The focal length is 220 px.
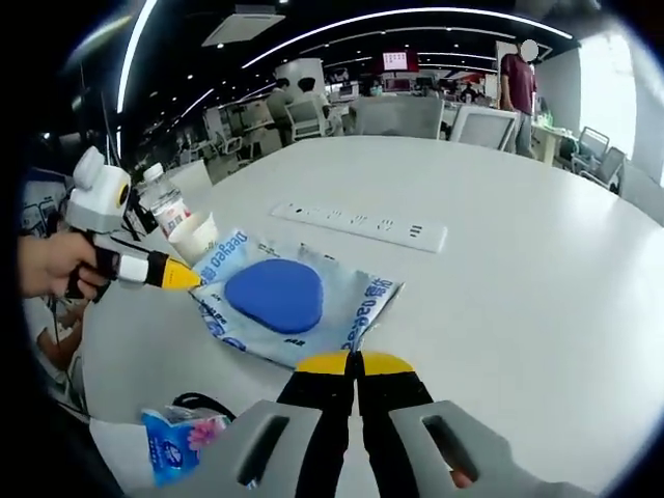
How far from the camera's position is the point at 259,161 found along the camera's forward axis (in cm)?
76.4

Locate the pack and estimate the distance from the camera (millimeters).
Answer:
(353, 301), 196 millimeters

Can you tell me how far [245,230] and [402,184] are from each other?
1.004 feet

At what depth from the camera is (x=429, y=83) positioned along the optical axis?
291.2 cm

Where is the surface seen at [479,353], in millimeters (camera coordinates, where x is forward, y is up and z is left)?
(151, -86, -110)

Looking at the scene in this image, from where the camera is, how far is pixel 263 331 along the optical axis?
18.5 centimetres

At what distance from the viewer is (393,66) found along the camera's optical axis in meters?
2.17

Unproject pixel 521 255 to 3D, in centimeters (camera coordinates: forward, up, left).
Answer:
(22.4, -0.3, -22.0)

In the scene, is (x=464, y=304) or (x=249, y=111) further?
(x=249, y=111)

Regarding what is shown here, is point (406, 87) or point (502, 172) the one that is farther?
point (406, 87)

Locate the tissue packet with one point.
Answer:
(182, 444)

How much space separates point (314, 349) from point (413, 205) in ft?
0.87

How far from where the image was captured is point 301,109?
240.0cm

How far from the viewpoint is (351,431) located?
12.2cm

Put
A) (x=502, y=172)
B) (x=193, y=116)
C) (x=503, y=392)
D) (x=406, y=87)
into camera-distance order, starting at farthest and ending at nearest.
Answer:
1. (x=193, y=116)
2. (x=406, y=87)
3. (x=502, y=172)
4. (x=503, y=392)

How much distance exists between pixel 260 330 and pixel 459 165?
1.753ft

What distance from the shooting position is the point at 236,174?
2.247 feet

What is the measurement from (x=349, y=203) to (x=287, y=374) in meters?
0.28

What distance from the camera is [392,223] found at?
30.9 centimetres

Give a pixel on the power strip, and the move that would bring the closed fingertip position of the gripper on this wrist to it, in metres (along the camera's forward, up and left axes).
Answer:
(358, 222), offset (0.193, 0.100, 0.001)
